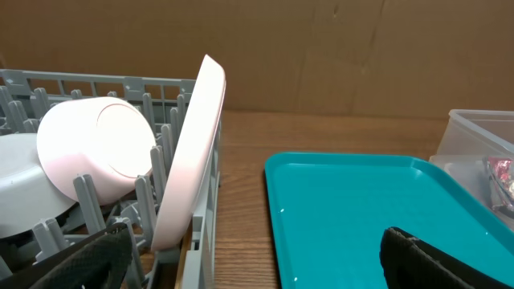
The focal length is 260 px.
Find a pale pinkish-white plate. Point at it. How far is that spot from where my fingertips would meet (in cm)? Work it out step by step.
Where the fingertips would meet: pixel (255, 237), depth ≈ 9.5 cm
Pale pinkish-white plate: pixel (188, 169), depth ≈ 17.1 cm
Forward = object depth − fingertip depth = 17.1 − 9.5 = 7.6 cm
Right of the fingertips ≈ -4.5 cm
Down from the fingertips ≈ -1.8 cm
Total distance = √(forward² + right² + down²) = √(7.6² + (-4.5)² + (-1.8)²) = 9.0 cm
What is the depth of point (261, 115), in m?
0.610
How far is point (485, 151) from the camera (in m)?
0.368
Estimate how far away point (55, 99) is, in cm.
43.6
